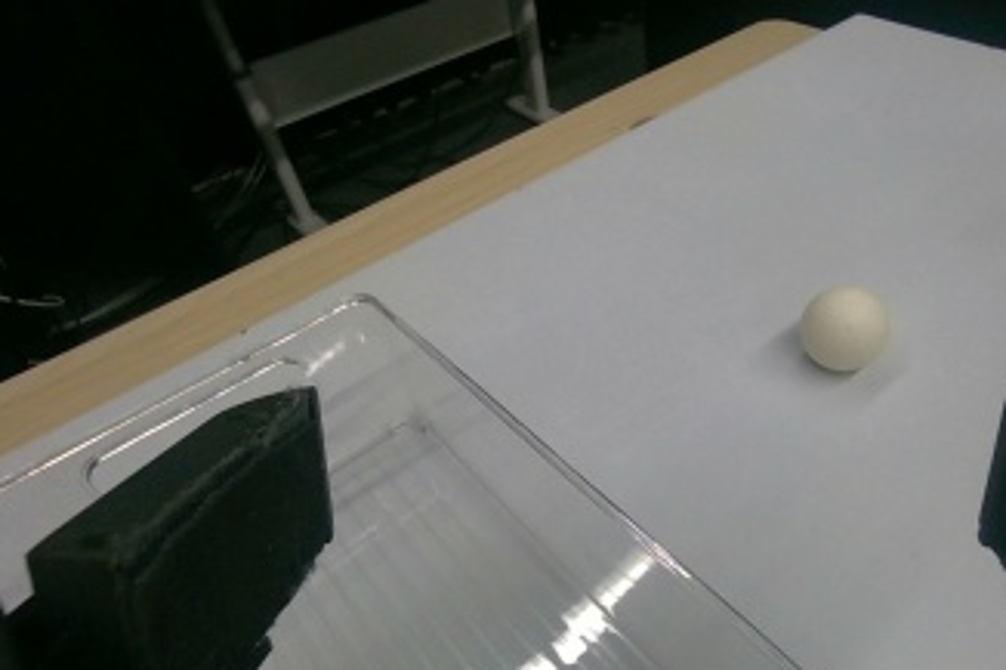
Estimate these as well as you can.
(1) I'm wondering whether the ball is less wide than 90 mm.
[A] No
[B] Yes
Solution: B
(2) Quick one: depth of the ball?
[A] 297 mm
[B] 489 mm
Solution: A
